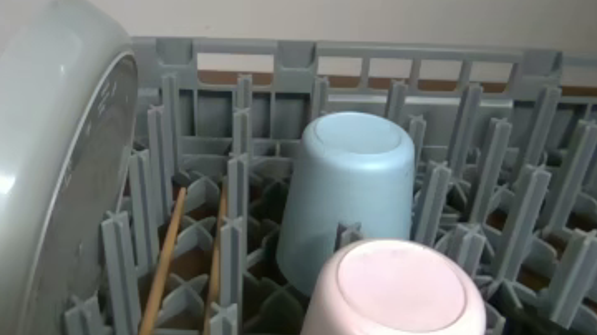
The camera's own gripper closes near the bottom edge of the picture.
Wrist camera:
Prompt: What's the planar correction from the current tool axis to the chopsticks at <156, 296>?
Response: 4.6 centimeters to the left; 13.2 centimeters down

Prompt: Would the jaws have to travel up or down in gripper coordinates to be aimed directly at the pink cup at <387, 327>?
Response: down

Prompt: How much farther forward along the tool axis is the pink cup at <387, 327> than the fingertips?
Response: 5.9 centimeters

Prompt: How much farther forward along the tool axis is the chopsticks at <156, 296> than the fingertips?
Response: 16.1 centimeters

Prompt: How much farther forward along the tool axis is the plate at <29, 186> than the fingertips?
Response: 3.7 centimeters

